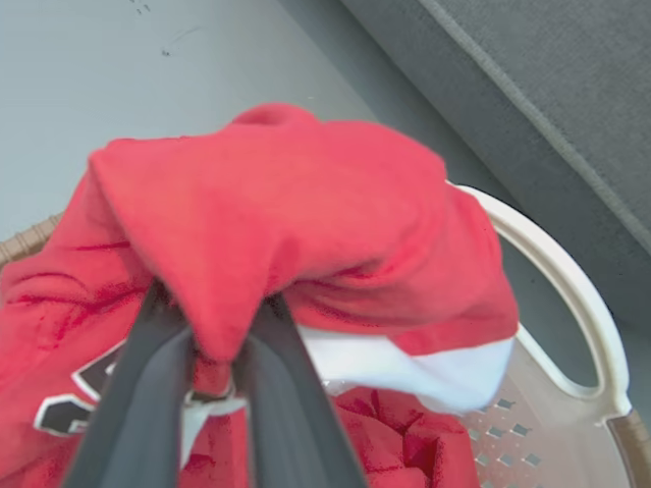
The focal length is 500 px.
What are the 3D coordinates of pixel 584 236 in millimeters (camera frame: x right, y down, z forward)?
(165, -6, 373)

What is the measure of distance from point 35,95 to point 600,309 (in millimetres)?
367

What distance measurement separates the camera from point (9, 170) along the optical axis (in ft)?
1.021

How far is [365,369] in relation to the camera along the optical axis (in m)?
0.118

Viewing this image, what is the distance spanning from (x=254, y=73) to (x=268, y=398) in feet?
1.280

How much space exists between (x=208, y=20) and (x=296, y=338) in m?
0.414

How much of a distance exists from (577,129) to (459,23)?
0.095 m

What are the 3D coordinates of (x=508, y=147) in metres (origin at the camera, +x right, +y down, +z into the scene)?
(0.122, -0.067, 0.374)

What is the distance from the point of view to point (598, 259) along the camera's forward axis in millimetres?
375

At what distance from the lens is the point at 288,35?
447 mm

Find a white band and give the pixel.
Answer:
(418, 372)

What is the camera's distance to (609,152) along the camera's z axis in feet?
1.037

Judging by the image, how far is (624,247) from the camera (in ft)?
1.143

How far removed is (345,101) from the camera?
0.442 m

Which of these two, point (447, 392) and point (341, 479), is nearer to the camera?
point (341, 479)

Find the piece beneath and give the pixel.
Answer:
[72, 397]

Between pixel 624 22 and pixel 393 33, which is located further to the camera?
pixel 393 33

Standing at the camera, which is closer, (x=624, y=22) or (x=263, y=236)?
(x=263, y=236)

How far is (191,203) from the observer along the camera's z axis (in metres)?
0.078
